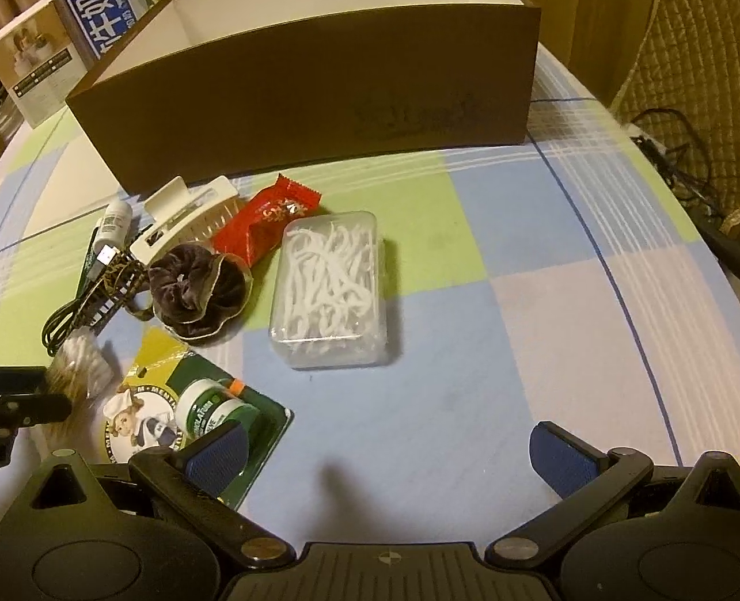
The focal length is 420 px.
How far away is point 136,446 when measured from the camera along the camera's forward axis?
8.54 inches

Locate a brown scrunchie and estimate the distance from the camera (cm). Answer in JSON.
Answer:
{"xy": [201, 292], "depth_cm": 23.1}

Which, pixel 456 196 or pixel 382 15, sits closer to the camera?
pixel 382 15

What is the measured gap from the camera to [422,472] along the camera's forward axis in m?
0.192

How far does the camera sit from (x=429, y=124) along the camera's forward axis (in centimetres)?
28.9

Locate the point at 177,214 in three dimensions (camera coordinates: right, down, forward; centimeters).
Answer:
(-13.8, -6.3, 28.4)

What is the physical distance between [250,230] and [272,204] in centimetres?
2.2

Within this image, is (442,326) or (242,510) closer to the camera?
(242,510)

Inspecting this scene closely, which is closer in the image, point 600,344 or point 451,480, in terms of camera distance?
point 451,480

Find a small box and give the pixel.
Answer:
(40,68)

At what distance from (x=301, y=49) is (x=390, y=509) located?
263 mm

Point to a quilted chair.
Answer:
(736, 68)

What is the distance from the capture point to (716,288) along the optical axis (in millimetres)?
214

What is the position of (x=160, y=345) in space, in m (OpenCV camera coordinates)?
(-0.130, 0.027, 0.245)

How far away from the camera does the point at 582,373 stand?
0.205m

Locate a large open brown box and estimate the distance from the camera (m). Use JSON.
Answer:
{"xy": [304, 91], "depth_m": 0.263}

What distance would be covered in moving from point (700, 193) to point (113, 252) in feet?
2.799

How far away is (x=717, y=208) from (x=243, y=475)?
2.529 feet

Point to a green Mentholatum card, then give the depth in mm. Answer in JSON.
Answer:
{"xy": [160, 413], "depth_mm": 226}

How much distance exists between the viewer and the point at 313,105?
0.898 feet

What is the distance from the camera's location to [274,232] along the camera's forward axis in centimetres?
27.2

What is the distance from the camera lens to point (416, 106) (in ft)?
0.902

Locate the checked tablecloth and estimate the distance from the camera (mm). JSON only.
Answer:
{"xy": [506, 327], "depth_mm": 226}
